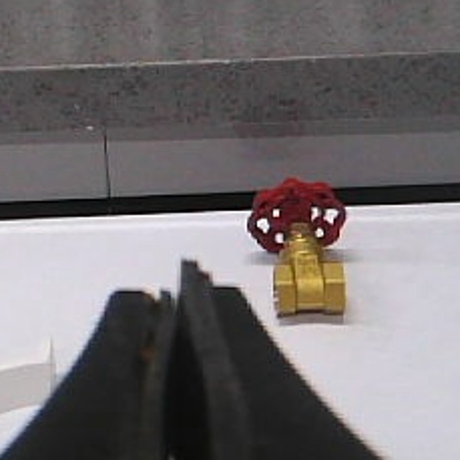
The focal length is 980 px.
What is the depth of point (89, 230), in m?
0.575
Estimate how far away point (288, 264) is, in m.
0.490
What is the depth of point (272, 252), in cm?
53.2
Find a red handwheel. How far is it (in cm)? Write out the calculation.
Pixel: (298, 201)
Opposite edges: (247, 220), (344, 208)
Span in the image = √((344 − 247)² + (220 − 208)²) = 98 px
Actual span ≈ 5.1 cm
Depth = focal length × actual span / span in the image = 980 × 5.1 / 98 = 51.0 cm
